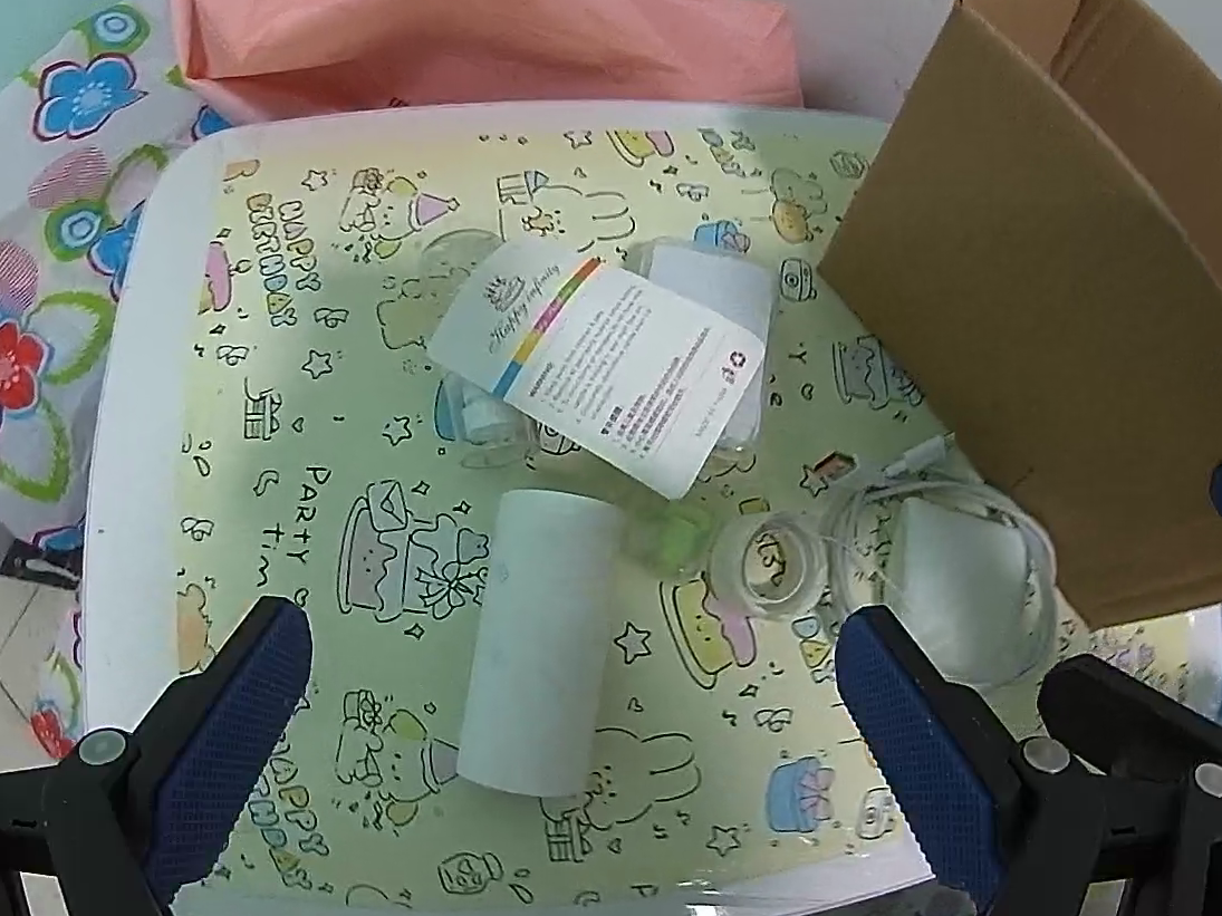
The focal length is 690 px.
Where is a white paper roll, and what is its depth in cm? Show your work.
Location: (547, 607)
Edge pixels: (477, 633), (606, 653)
Size in pixels = sqrt((606 - 477)^2 + (653 - 633)^2) = 131 px
Physical size: about 4.8 cm
Depth = focal length * physical size / size in pixels = 690 * 4.8 / 131 = 25.3 cm
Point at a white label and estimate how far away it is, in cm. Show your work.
Location: (615, 360)
Edge pixels: (552, 427), (640, 278)
Size in pixels = sqrt((640 - 552)^2 + (427 - 278)^2) = 173 px
Physical size: about 6.5 cm
Depth = focal length * physical size / size in pixels = 690 * 6.5 / 173 = 25.9 cm
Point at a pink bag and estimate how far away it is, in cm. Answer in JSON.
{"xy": [429, 8], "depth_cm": 26.2}
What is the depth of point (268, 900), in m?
0.200
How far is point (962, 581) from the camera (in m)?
0.256
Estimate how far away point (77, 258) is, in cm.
30.6
